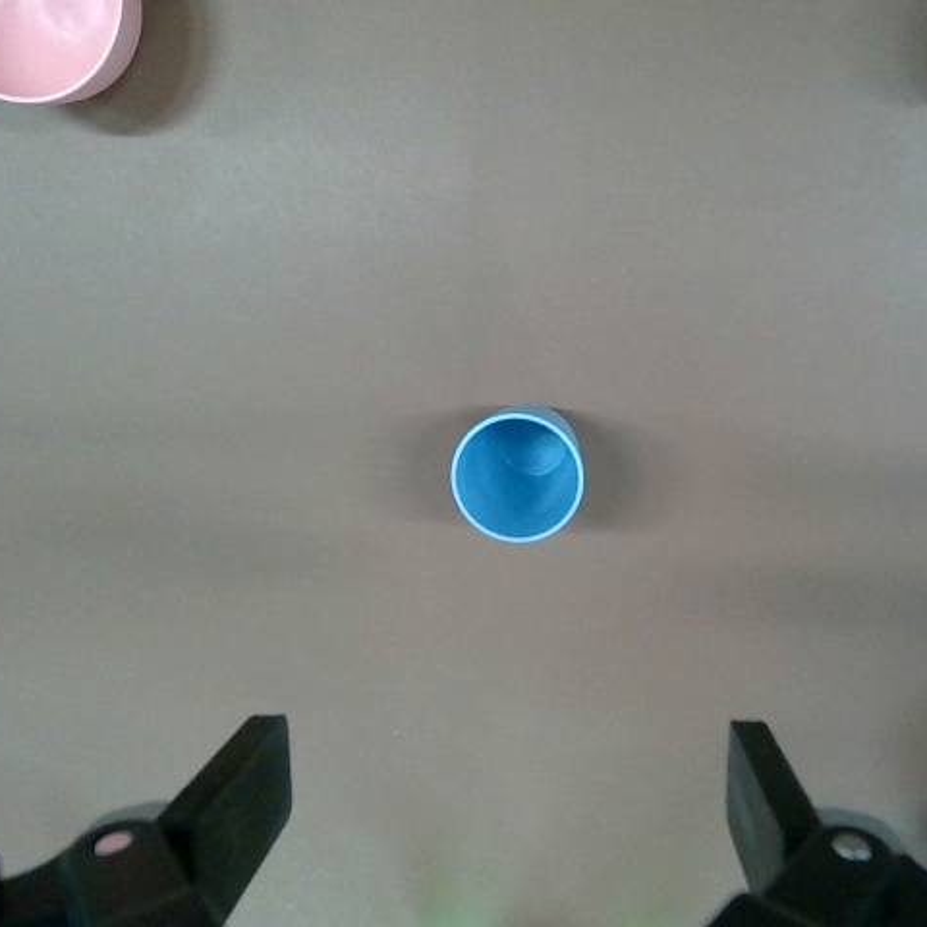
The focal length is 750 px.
How far does the TCP still need to travel forward to reach the level of the empty cup at (514, 476)? (in cm) ~37.7 cm
Does the extended centerline of the gripper come within 1 cm of the empty cup at (514, 476)? Reply YES or NO. NO
